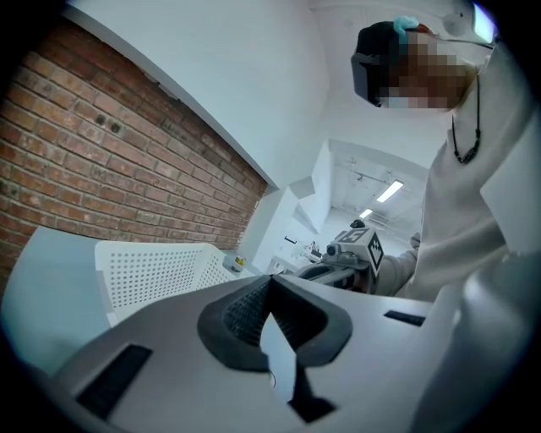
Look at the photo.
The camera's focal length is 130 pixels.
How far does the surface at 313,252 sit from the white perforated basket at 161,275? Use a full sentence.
In the real scene, the white perforated basket at 161,275 and the surface at 313,252 are separated by 3672 millimeters, point to point.
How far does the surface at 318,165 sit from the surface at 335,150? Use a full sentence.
In the real scene, the surface at 335,150 and the surface at 318,165 are separated by 423 millimeters, point to point.
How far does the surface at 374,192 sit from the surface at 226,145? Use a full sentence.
In the real scene, the surface at 226,145 and the surface at 374,192 are separated by 4247 millimeters, point to point.
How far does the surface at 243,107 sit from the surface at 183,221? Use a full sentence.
In the real scene, the surface at 183,221 and the surface at 243,107 are separated by 708 millimeters, point to point.
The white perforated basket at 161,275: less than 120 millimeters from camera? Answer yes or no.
no
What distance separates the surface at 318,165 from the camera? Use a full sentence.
The range from the camera to the surface at 318,165 is 1169 millimeters.
